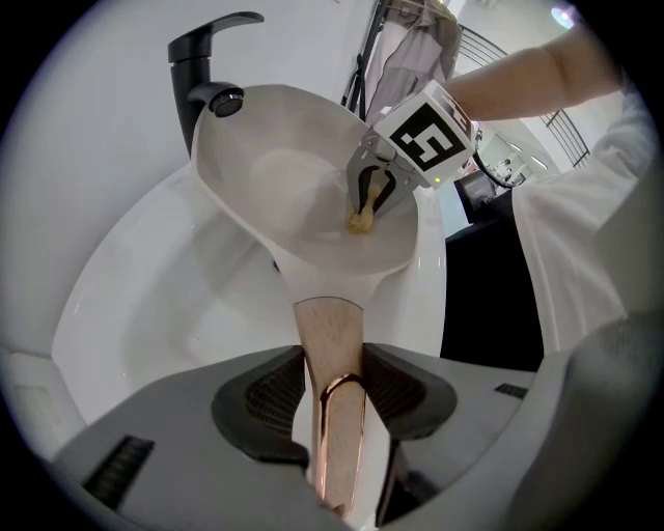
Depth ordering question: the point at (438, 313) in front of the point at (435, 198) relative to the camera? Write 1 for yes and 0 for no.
1

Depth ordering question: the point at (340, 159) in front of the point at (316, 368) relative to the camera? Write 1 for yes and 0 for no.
0

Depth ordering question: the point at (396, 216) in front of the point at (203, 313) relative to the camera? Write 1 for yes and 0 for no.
0

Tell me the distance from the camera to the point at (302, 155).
23.2 centimetres

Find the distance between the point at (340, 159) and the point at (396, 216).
14.5 centimetres

